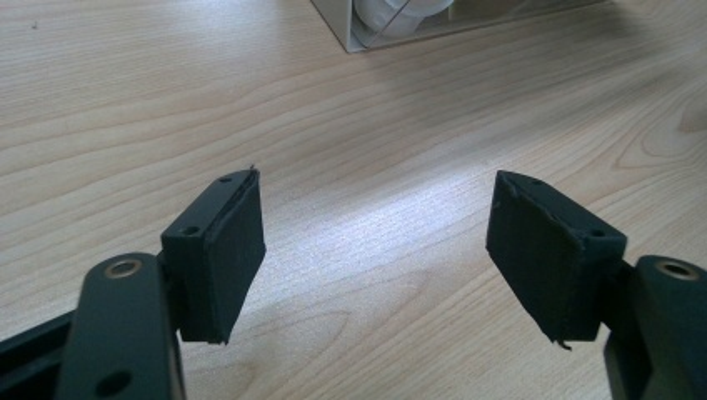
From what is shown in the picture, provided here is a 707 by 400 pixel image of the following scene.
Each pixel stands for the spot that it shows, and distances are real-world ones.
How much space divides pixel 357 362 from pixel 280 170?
9.0cm

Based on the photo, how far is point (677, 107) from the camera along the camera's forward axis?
0.807 feet

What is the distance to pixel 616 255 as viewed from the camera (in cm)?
7.1

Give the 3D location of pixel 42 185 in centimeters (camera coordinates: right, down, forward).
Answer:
(-12.9, -0.6, 14.9)

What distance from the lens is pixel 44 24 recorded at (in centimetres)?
19.3

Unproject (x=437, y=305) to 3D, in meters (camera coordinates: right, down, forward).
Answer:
(0.036, 0.044, 0.149)

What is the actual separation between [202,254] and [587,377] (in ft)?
0.51

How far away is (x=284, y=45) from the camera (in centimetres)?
21.4

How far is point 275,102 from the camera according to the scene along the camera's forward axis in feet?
0.63

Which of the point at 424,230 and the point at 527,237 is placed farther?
the point at 424,230

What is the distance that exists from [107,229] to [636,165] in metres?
0.28

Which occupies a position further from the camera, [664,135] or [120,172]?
[664,135]

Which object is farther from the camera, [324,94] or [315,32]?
[315,32]

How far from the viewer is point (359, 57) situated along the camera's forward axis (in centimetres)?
21.9

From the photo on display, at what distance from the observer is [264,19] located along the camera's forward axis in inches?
8.80

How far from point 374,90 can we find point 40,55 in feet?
0.57

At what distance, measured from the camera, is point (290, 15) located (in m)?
0.23

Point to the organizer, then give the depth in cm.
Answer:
(367, 27), 20.8 cm
